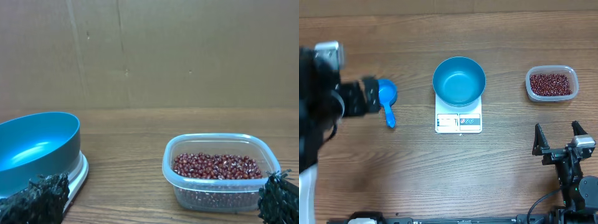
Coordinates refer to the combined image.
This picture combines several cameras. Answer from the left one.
1. The beans at (216, 166), relative to the gripper: left side or right side?
Right.
2. What is the remaining forward travel for the fingers to reach the beans at (216, 166) in centimeters? No need to be exact.
About 18 centimeters.
